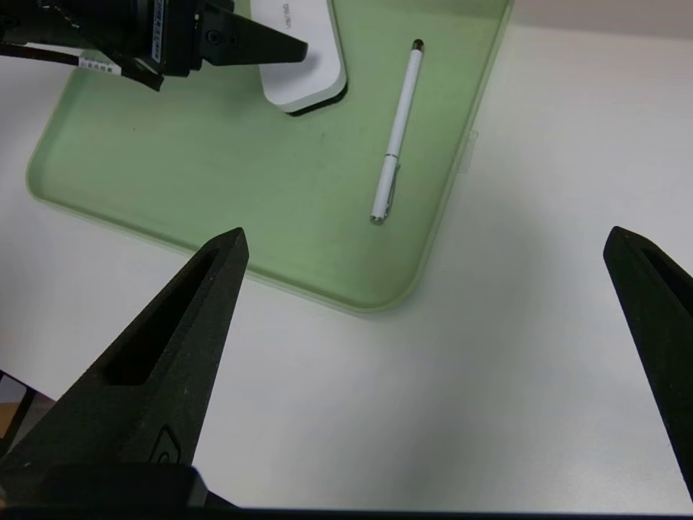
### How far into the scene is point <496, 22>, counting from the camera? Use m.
0.320 meters

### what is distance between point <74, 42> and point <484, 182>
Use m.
0.241 meters

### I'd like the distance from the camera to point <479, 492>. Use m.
0.254 meters

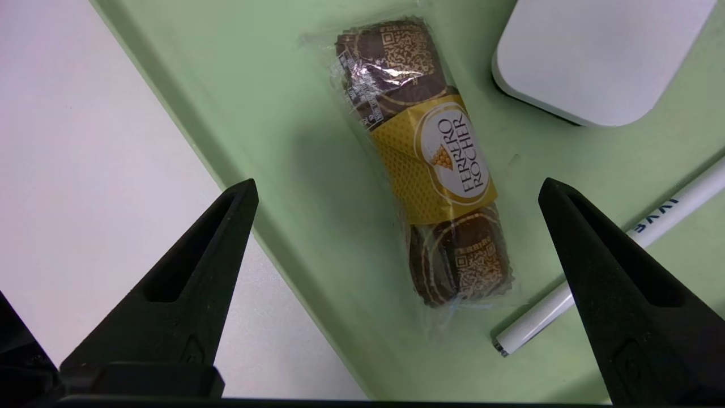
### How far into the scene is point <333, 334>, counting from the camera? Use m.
0.175 meters

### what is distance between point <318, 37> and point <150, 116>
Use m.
0.090 meters

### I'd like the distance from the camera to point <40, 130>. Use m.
0.185 meters

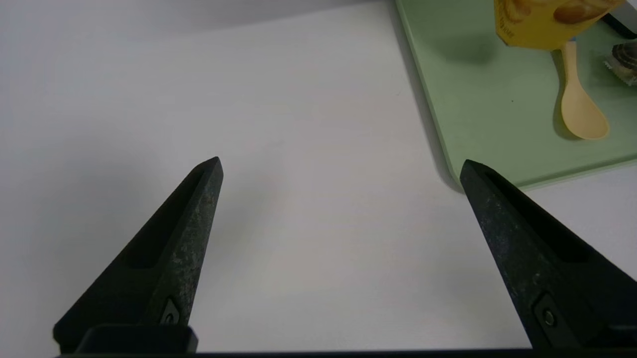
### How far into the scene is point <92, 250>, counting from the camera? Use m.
0.277 meters

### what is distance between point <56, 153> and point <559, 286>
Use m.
0.374 meters

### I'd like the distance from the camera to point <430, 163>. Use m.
0.301 meters

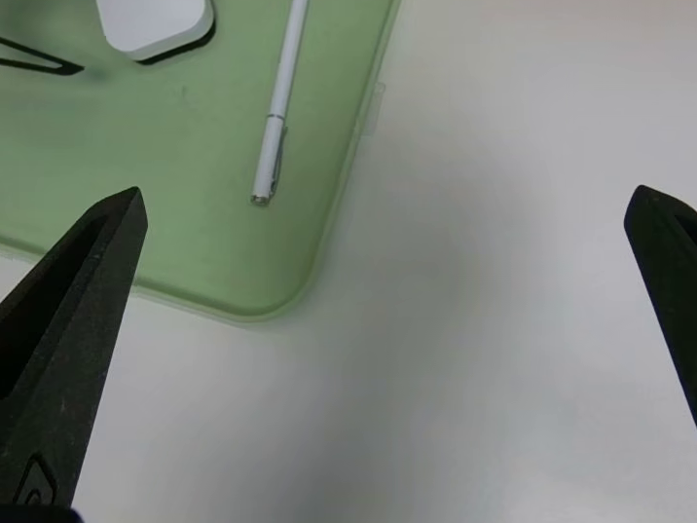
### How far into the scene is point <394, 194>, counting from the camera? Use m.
0.316 meters

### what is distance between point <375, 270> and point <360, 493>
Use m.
0.103 meters

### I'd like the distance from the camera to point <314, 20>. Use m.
0.342 meters

